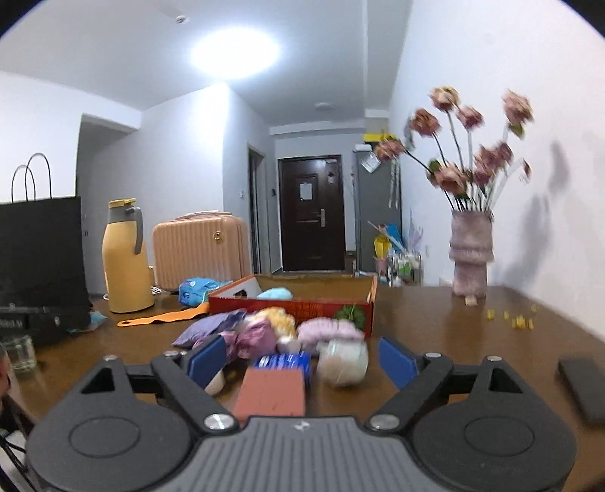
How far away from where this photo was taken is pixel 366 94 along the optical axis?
2.891 m

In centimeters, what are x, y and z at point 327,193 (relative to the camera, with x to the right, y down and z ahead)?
(42.0, -139.2, 478.3)

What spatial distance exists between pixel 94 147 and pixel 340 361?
15.580 feet

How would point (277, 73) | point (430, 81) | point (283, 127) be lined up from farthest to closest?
point (283, 127) → point (277, 73) → point (430, 81)

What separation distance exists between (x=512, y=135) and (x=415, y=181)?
5.380 feet

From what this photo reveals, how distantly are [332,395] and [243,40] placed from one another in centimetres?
284.0

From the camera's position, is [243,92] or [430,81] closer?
[430,81]

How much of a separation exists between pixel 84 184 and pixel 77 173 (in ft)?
1.043

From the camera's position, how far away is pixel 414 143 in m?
2.044

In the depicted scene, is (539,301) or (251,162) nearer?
(539,301)

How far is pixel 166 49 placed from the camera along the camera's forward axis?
1765 millimetres

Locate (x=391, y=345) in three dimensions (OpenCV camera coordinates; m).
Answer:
(0.038, 0.031, 0.116)

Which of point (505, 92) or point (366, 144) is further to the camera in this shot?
point (366, 144)

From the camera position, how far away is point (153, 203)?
3.048m

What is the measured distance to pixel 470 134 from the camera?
0.941 meters

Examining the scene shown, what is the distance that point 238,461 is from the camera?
0.139ft

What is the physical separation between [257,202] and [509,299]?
12.721 feet

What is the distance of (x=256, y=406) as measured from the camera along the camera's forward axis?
0.251 m

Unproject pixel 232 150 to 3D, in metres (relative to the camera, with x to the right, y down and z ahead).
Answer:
(-0.847, -1.456, 3.055)

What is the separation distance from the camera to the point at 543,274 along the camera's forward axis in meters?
0.551

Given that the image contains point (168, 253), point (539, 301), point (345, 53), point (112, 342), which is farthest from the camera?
point (345, 53)

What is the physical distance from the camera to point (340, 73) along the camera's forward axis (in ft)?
8.666

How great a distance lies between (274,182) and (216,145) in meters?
2.000
